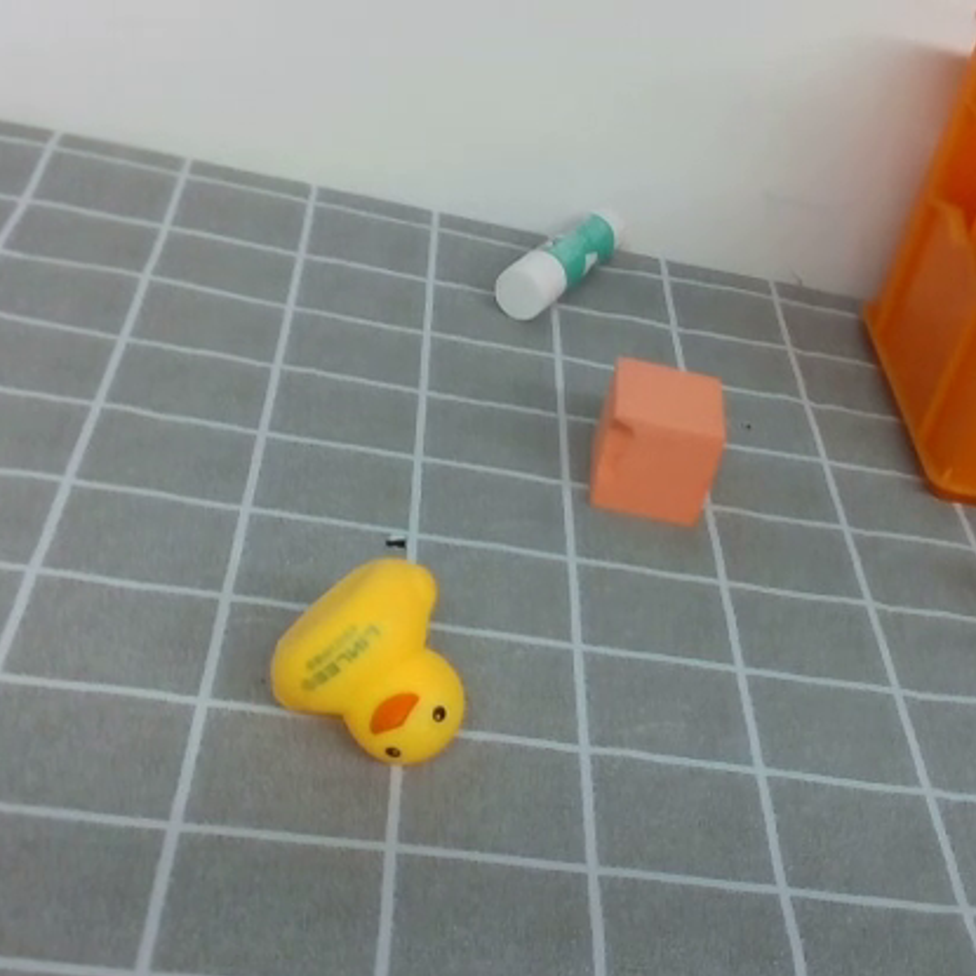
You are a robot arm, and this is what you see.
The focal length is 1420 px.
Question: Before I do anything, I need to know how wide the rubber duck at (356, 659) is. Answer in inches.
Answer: 1.7in

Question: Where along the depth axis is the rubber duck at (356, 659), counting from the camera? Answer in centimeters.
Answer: 33.6cm

